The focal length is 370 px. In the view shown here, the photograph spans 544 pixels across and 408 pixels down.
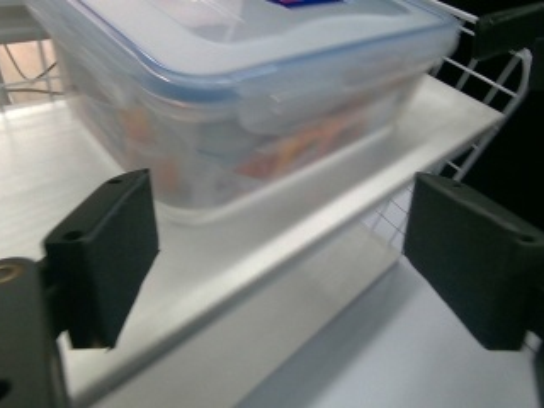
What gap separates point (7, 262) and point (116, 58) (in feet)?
0.243

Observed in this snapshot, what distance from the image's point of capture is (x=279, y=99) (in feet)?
0.409

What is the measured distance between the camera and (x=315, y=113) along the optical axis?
153 millimetres

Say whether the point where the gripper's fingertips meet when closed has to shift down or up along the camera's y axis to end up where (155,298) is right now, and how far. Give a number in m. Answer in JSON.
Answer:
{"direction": "down", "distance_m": 0.031}

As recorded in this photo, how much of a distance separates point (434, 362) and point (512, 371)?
84 mm

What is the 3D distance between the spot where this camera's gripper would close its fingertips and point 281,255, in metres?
0.044

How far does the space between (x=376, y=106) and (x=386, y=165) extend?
0.035 m

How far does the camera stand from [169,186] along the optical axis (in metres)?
0.141

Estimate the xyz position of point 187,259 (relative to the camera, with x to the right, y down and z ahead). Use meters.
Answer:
(-0.032, 0.021, 0.140)

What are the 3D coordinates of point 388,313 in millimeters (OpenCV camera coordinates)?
(120, 114, 387)

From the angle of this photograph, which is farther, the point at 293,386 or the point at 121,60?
the point at 293,386

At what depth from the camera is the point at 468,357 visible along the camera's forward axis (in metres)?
0.371

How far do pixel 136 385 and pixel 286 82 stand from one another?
10.02 inches

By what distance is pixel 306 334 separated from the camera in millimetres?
334

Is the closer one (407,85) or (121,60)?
(121,60)

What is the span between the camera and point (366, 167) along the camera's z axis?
20.8 centimetres

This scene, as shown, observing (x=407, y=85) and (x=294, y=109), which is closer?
(x=294, y=109)

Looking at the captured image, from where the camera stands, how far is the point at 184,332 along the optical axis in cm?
12.5

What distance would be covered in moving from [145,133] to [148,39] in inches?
1.22

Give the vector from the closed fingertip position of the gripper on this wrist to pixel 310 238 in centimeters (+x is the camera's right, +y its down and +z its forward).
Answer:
(1.1, 1.3, 5.0)

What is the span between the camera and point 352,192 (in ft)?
0.623

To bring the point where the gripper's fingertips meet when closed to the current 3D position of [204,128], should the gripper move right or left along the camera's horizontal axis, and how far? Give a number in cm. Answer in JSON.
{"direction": "left", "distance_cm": 2.7}

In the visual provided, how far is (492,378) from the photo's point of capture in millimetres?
361

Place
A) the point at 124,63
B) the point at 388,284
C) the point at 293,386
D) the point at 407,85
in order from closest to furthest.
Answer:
1. the point at 124,63
2. the point at 407,85
3. the point at 293,386
4. the point at 388,284

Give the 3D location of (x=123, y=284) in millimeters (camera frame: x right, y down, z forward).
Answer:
(-34, 18, 82)

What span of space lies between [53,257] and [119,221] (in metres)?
0.016

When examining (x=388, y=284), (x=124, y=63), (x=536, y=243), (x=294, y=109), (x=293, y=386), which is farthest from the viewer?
(x=388, y=284)
